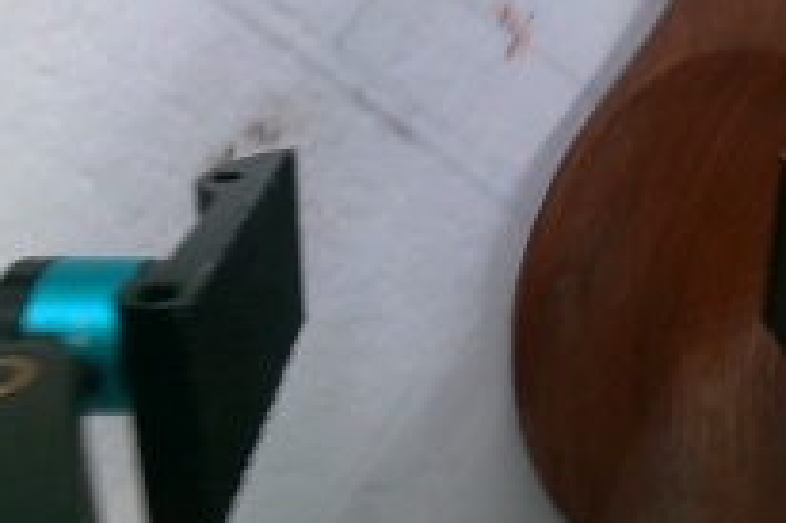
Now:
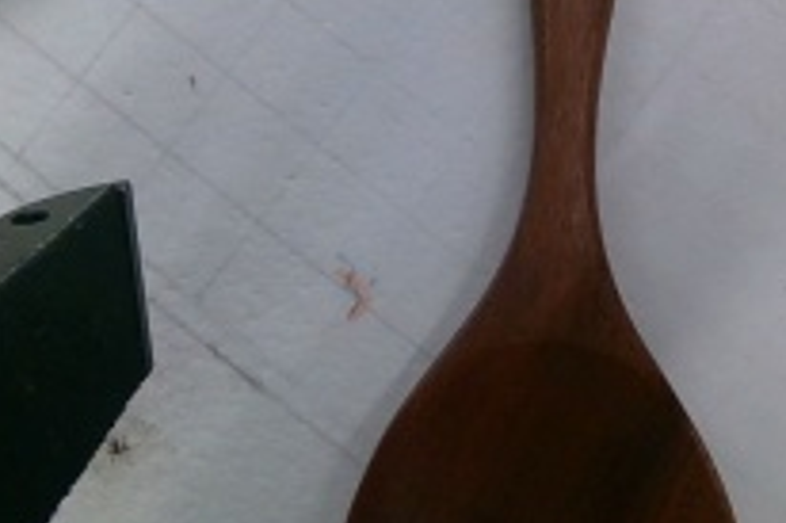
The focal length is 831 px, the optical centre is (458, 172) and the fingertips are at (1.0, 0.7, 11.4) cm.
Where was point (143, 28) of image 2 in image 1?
out of view
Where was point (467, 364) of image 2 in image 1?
[651, 85]
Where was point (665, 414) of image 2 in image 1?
out of view
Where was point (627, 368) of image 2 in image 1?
out of view
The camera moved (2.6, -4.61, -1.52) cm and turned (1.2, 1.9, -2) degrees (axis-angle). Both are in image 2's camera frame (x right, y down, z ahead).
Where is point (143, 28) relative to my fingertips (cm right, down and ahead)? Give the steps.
Match in image 1: out of view, so can't triangulate
Depth by eye ≈ 16.8 cm
Right of the camera = (x − centre x) × depth / focal length = (143 − 458) × 16.8 / 831 = -6.4 cm
Down from the camera = (y − centre y) × depth / focal length = (28 − 172) × 16.8 / 831 = -2.9 cm
From the fingertips = (right, down, depth) − fingertips = (-6.4, -2.9, 16.8) − (1.0, 0.7, 11.4) = (-7.4, -3.6, 5.4) cm
Is that point where the fingertips would close? no
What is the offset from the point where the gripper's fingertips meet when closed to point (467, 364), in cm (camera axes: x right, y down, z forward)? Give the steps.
Match in image 1: (651, 85)
Lens distortion: small
Without the rotation = (651, 85) rotated by (-1.2, -1.9, 2) degrees = (624, 109)
Disparity in y = 109 − 364 = -255 px
Pixels from centre = 109 − 172 = -63 px
Depth = (focal length × move down − pixels from centre × move ahead) / disparity = (831 × (-4.61) − (-63) × (-1.52)) / (-255) = (-3830.91 − 95.76) / (-255) = -3926.67 / (-255) = 15.4 cm
Right of the camera = (x − centre x) × depth / focal length = (467 − 458) × 15.4 / 831 = 0.2 cm
Down from the camera = (y − centre y) × depth / focal length = (364 − 172) × 15.4 / 831 = 3.6 cm
From the fingertips = (right, down, depth) − fingertips = (0.2, 3.6, 15.4) − (1.0, 0.7, 11.4) = (-0.8, 2.9, 4.0) cm
Is that point where the fingertips would close? no
